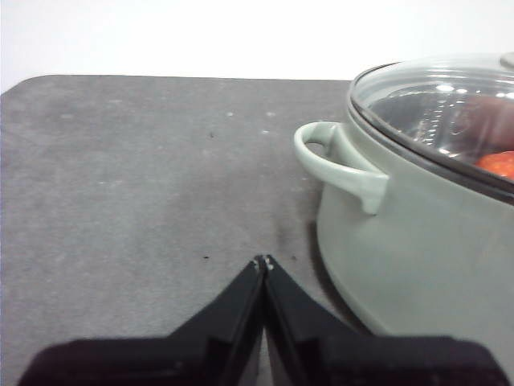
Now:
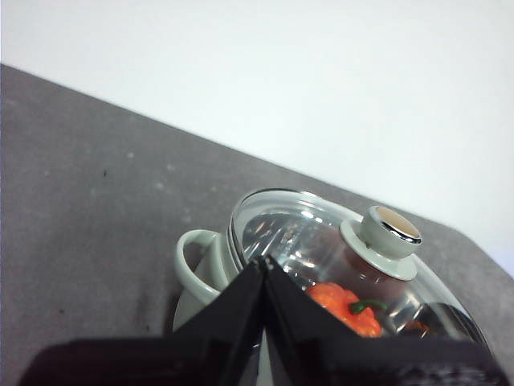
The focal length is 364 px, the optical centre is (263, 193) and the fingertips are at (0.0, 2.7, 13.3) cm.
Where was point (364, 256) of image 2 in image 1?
out of view
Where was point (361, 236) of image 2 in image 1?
out of view
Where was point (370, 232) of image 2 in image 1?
out of view
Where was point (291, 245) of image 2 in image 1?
[434, 133]
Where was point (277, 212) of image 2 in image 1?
[404, 94]
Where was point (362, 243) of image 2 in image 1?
out of view
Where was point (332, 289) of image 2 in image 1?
[508, 156]
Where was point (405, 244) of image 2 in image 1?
out of view
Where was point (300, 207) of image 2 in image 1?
[433, 81]
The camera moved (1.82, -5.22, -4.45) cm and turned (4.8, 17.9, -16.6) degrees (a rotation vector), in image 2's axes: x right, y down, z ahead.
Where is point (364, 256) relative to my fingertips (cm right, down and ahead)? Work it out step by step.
In image 1: out of view, so can't triangulate
Estimated depth ≈ 27.4 cm
Right of the camera = (x − centre x) × depth ÷ focal length = (364 − 263) × 27.4 ÷ 364 = 7.6 cm
Down from the camera = (y − centre y) × depth ÷ focal length = (256 − 193) × 27.4 ÷ 364 = 4.7 cm
From the fingertips = (right, down, depth) − fingertips = (7.6, 4.7, 27.4) − (0.0, 2.7, 13.3) = (7.6, 2.0, 14.1) cm
Is that point where the fingertips would close? no
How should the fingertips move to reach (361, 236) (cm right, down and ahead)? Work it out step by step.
In image 1: out of view, so can't triangulate
Estimated depth ≈ 28.7 cm
Right of the camera = (x − centre x) × depth ÷ focal length = (361 − 263) × 28.7 ÷ 364 = 7.7 cm
Down from the camera = (y − centre y) × depth ÷ focal length = (236 − 193) × 28.7 ÷ 364 = 3.4 cm
From the fingertips = (right, down, depth) − fingertips = (7.7, 3.4, 28.7) − (0.0, 2.7, 13.3) = (7.7, 0.7, 15.4) cm
Is that point where the fingertips would close? no
